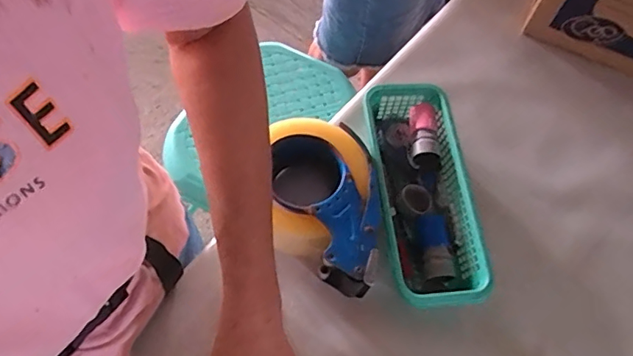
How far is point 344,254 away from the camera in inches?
17.13

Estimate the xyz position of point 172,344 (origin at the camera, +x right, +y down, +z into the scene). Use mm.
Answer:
(-125, 145, 447)

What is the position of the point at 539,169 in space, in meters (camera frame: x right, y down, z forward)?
(0.233, -0.009, 0.534)

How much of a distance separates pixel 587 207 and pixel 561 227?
3.5 centimetres

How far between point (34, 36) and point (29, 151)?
4.6 centimetres

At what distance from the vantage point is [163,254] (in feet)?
1.332

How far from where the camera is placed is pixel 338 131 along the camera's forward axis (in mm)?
499

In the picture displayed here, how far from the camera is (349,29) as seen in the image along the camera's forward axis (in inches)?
33.61

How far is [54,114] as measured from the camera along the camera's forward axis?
21.3 centimetres

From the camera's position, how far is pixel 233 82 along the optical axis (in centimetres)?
37.0

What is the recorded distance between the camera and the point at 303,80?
2.836ft

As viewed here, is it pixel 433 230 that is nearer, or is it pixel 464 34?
pixel 433 230

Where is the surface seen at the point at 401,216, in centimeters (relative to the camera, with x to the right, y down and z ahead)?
(8.3, 3.8, 49.8)

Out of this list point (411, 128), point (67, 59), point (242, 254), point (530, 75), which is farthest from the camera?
point (530, 75)

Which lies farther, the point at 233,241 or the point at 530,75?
the point at 530,75

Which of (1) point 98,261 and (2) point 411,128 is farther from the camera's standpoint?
(2) point 411,128

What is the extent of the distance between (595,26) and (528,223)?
23.7cm

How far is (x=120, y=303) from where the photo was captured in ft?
1.219

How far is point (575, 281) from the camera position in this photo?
0.496 m

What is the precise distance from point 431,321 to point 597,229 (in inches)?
7.95

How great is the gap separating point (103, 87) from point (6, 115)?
0.045 m

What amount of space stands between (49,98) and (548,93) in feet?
1.707

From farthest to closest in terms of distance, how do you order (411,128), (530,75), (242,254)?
1. (530,75)
2. (411,128)
3. (242,254)
